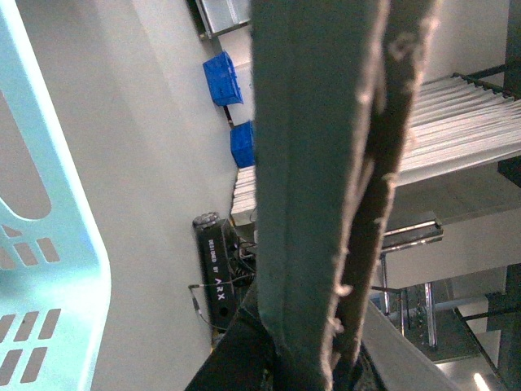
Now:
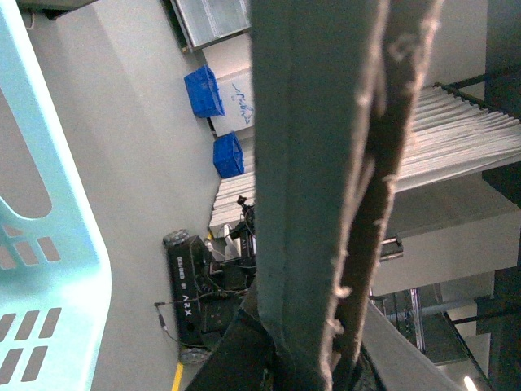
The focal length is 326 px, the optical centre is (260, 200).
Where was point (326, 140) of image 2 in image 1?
on the gripper
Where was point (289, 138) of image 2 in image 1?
on the gripper
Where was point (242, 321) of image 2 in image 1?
on the gripper
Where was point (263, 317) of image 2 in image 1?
on the gripper
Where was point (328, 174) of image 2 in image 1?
on the gripper
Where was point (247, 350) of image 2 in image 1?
on the gripper
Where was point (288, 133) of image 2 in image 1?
on the gripper
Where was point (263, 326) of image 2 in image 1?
on the gripper
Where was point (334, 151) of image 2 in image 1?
on the gripper
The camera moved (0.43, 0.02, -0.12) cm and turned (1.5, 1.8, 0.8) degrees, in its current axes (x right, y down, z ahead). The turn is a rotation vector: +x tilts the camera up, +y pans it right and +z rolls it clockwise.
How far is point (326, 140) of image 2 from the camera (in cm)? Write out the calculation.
In image 1: it moves with the camera, so can't triangulate
Depth ≈ 4.6 cm
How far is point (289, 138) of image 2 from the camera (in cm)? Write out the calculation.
In image 1: it moves with the camera, so can't triangulate
Depth ≈ 4.8 cm
